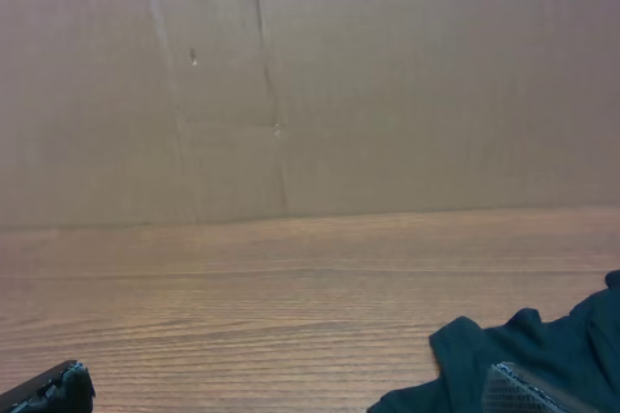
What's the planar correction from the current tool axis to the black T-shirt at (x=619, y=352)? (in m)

right 0.245m; down 0.139m

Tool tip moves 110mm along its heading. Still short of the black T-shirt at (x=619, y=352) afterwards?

yes

